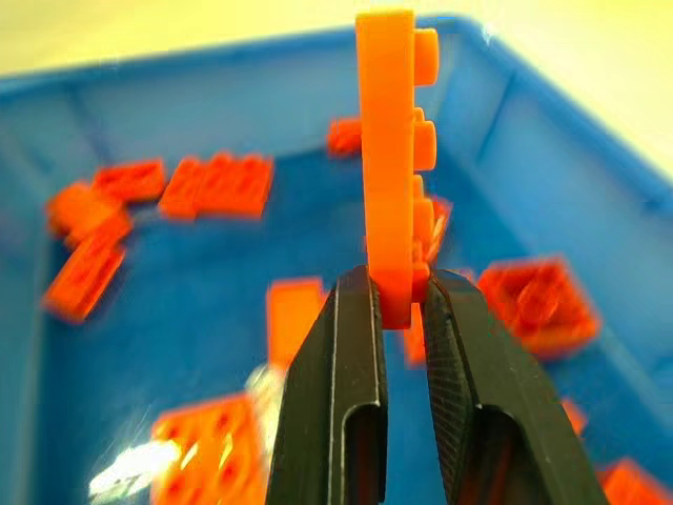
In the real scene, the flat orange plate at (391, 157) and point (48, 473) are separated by 15 centimeters, point to point.
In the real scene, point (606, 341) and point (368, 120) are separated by 14 centimeters, point to point.
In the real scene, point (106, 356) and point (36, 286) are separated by 5 centimeters, point to point.
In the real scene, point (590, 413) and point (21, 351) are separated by 21 centimeters, point to point.
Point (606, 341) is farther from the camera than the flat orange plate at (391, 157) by 8 centimeters.
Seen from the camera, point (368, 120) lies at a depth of 8 centimeters.
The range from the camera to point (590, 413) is 15 centimeters.
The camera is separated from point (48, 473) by 14 centimeters.
